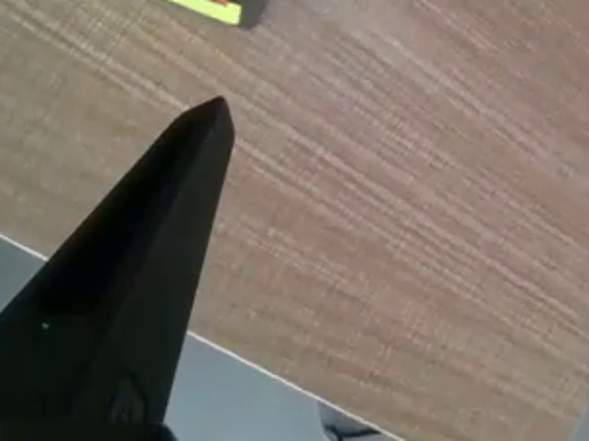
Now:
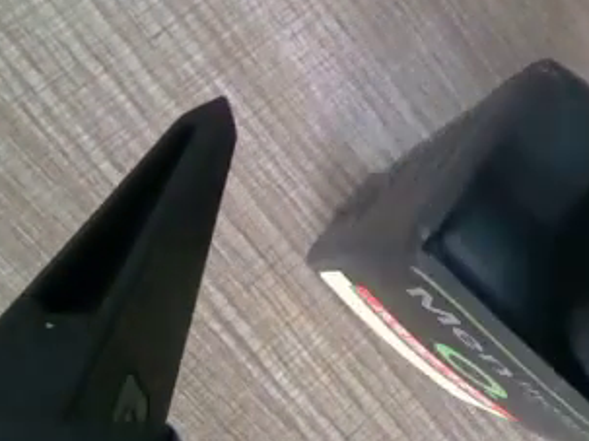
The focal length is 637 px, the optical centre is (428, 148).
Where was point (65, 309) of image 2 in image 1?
on the gripper
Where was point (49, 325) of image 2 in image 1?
on the gripper
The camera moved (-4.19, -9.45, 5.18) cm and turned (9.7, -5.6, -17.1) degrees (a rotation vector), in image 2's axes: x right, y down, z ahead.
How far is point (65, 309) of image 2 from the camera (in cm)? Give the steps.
In image 1: it moves with the camera, so can't triangulate
Estimated depth ≈ 7.8 cm
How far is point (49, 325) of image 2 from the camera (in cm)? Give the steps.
In image 1: it moves with the camera, so can't triangulate
Estimated depth ≈ 7.4 cm
